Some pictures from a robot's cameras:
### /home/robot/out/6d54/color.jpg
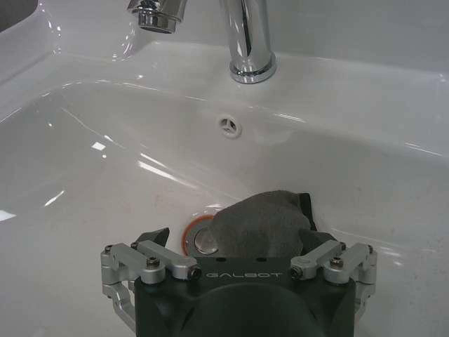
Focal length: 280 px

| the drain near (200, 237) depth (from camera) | 0.33 meters. |
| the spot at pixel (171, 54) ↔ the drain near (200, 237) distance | 0.24 meters. |
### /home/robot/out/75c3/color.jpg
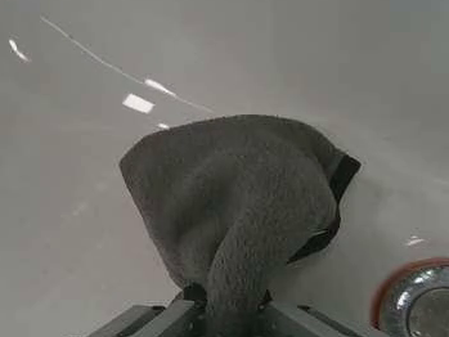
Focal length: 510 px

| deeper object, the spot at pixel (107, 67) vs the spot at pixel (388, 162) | The spot at pixel (107, 67). |
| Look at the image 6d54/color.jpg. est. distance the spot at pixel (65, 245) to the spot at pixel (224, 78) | 0.29 meters. |
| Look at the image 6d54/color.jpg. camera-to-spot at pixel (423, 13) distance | 0.22 meters. |
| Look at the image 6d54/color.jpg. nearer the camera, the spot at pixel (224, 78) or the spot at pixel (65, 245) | The spot at pixel (224, 78). |
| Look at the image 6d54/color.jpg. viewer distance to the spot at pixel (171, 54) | 0.36 meters. |
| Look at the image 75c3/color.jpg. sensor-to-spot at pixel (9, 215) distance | 0.28 meters. |
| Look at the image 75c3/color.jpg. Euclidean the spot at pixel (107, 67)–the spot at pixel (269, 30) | 0.10 meters. |
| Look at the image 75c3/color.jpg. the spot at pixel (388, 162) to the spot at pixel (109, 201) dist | 0.16 meters. |
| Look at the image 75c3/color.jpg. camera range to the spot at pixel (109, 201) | 0.30 meters. |
